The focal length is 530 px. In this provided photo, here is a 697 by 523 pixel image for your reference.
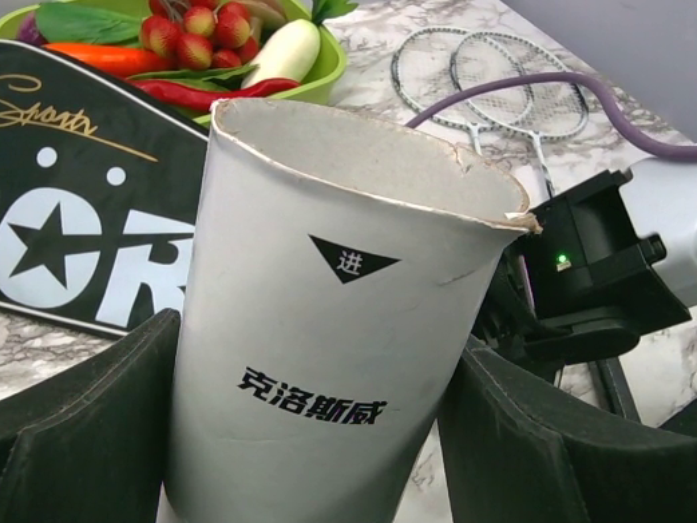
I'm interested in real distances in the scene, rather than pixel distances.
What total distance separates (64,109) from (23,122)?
3.9cm

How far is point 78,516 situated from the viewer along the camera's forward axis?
0.272 ft

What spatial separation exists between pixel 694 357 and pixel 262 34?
0.598m

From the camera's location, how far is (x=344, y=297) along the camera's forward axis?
0.284 ft

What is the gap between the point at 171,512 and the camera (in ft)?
0.387

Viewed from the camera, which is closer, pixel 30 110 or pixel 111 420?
pixel 111 420

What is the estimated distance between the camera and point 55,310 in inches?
17.38

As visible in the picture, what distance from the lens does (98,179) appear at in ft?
1.496

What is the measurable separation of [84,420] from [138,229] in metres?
0.402

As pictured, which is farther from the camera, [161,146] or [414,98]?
[414,98]

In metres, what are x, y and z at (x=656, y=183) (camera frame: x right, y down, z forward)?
(0.143, -0.036, 0.246)

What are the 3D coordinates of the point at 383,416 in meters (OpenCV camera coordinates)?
(0.007, 0.029, 0.099)

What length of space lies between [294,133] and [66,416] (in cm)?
7.7

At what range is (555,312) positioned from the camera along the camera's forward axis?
0.847 feet

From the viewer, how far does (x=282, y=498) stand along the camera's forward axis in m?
0.101

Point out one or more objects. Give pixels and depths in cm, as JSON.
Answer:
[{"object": "white cardboard tube", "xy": [331, 268], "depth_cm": 8.4}]

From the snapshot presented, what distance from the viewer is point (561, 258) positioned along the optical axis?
263mm

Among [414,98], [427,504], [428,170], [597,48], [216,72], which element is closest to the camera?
[428,170]
